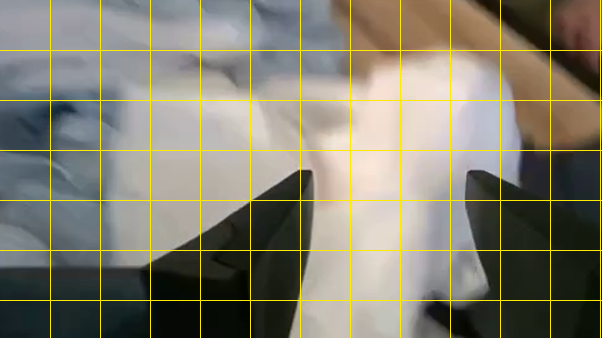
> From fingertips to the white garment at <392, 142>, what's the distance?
~1.9 inches
